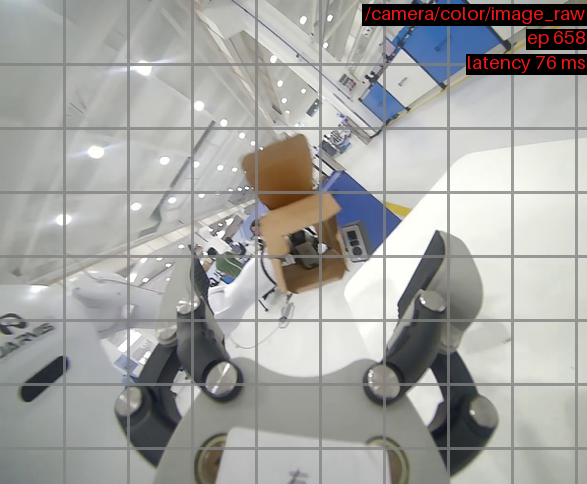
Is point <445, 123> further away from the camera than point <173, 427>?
Yep
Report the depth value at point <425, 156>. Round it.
About 2.8 m
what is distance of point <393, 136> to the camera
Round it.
About 4.8 m
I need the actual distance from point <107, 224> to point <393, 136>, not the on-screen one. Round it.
About 6.5 m
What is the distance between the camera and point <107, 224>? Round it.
About 4.5 m
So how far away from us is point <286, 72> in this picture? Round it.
About 5.7 m
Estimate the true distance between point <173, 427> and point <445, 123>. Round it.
About 3.8 m
